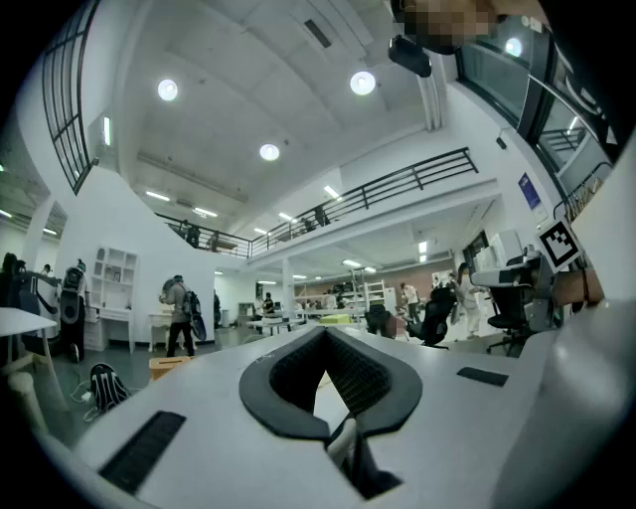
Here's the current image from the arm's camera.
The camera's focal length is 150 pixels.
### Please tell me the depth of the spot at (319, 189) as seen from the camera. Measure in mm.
6238

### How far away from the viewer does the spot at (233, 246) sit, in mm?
5685

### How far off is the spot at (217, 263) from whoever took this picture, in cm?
495.4

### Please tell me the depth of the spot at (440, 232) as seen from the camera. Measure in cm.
390.5

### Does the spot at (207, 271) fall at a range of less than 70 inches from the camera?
No.

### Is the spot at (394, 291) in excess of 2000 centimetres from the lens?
No.

